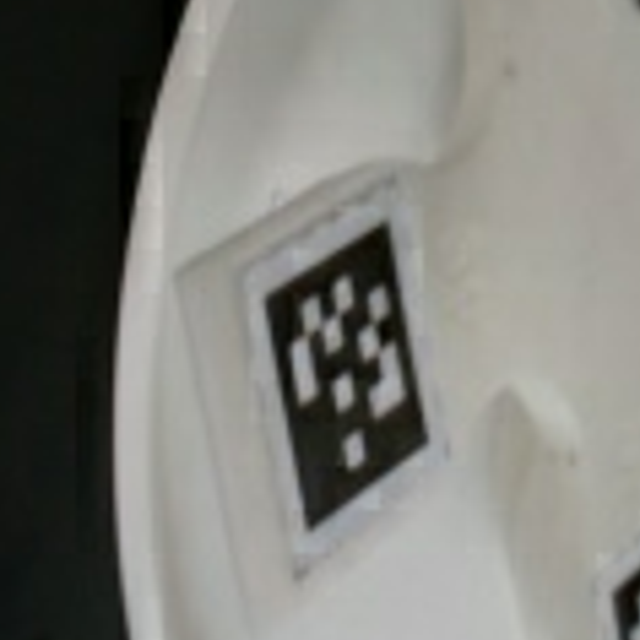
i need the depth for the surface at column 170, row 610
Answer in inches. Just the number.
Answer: 7.7
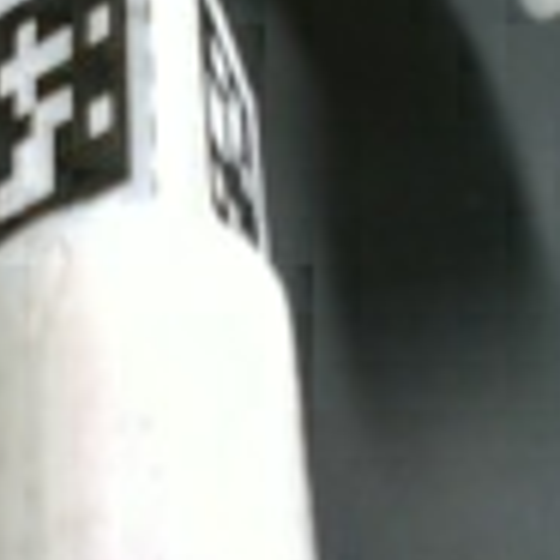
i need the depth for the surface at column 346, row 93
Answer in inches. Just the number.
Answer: 6.4
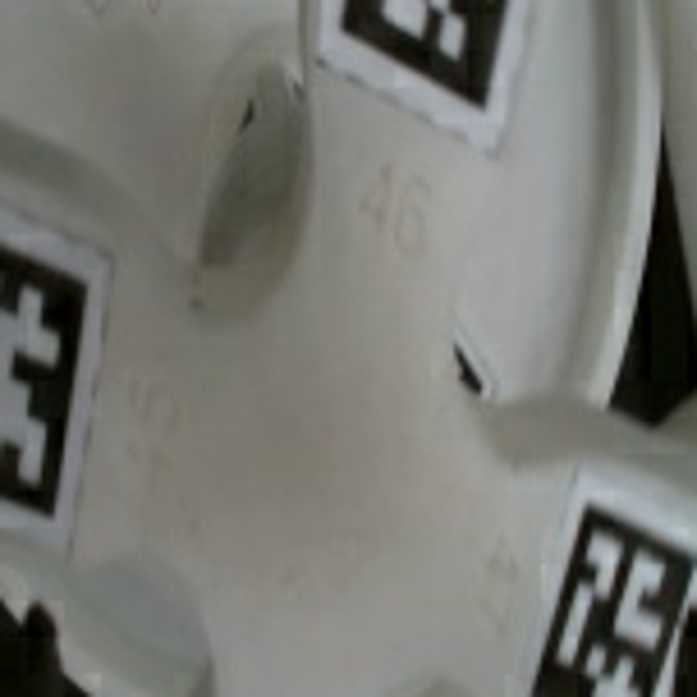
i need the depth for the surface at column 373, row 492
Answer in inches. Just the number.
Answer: 3.9
